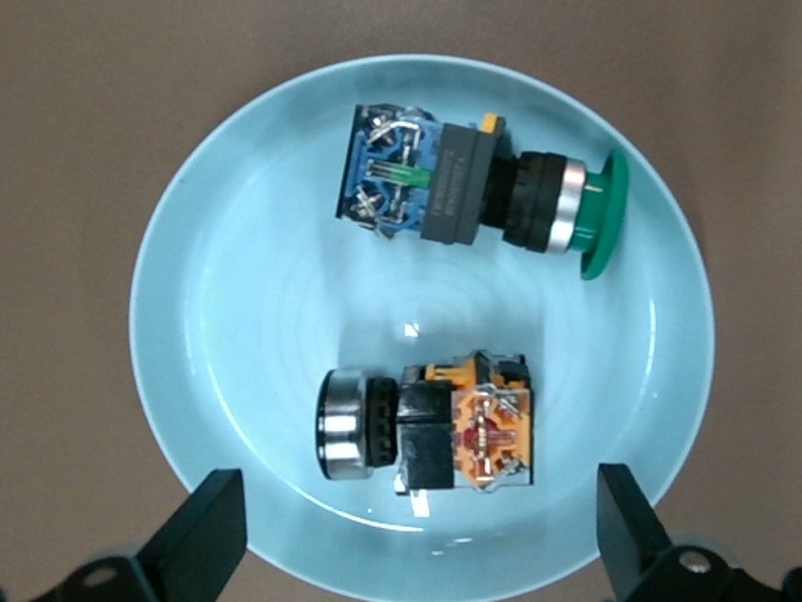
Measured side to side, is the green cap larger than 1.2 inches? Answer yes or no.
no
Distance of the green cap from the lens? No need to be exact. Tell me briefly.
It's roughly 6 inches from the lens.
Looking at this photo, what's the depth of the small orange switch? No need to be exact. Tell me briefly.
About 7 inches from the camera.
